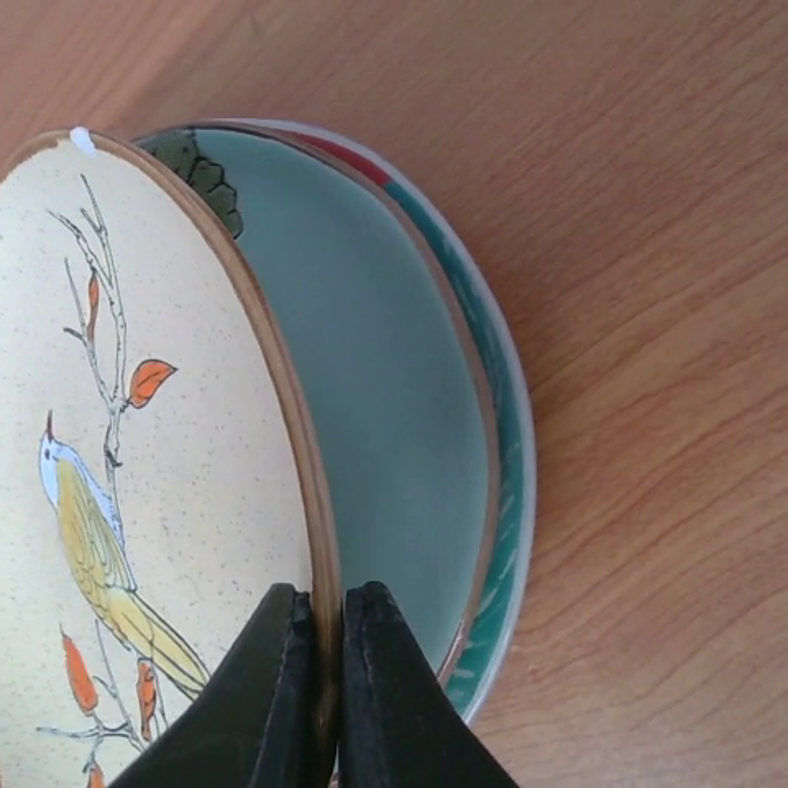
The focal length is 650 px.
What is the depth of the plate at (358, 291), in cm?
16.7
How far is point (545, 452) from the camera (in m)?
0.170
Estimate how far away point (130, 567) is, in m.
0.163
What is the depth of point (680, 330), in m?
0.156
